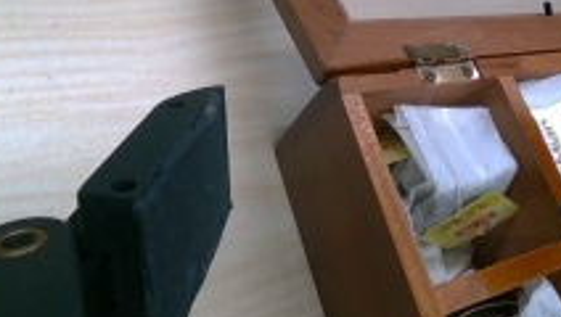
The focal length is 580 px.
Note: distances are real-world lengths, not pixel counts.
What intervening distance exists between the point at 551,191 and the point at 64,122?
0.491ft

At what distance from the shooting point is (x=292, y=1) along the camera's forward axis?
0.18 meters

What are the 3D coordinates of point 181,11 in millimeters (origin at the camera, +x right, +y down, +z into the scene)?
(-36, -54, 211)

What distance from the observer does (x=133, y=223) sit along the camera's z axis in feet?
0.23

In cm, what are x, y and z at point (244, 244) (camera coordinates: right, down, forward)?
(-1.0, 2.6, 18.5)

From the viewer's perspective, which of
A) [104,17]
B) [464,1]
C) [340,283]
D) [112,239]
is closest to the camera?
[112,239]

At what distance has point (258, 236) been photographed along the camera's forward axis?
187mm

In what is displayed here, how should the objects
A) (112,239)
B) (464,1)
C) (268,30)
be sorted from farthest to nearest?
(464,1) > (268,30) > (112,239)

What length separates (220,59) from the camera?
0.21 metres

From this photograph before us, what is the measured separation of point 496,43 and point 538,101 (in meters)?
0.03

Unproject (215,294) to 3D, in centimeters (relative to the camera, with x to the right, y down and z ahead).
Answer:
(-1.8, 3.9, 17.6)

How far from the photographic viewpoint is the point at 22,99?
18.0cm

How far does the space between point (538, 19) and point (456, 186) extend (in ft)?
0.31

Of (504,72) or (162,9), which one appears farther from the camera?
(162,9)

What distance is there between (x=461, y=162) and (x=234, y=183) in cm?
7.3

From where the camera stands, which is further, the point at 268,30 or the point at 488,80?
the point at 268,30

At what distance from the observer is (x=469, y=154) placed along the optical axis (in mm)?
170

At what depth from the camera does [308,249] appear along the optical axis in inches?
7.39

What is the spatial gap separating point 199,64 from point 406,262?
105 mm

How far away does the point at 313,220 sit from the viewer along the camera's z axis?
18.1 centimetres

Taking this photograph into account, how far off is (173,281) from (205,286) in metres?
0.10

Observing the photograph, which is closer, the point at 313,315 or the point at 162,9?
the point at 313,315

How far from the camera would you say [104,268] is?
7.1cm
